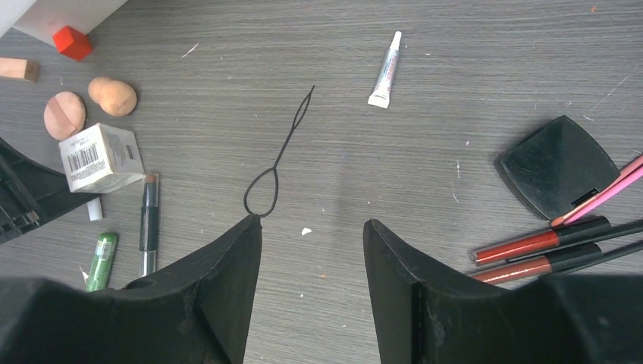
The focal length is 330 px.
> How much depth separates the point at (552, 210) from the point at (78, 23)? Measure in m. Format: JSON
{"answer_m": 0.128}
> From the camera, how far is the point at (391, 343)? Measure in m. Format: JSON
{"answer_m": 0.093}
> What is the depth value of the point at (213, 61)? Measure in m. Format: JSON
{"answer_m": 0.359}
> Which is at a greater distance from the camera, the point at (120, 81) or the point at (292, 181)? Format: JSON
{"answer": "point at (120, 81)"}
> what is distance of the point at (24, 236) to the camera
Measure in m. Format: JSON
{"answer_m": 0.413}
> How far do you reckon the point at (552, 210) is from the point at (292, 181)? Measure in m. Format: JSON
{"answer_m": 0.225}
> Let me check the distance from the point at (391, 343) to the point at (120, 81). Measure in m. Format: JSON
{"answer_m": 0.425}
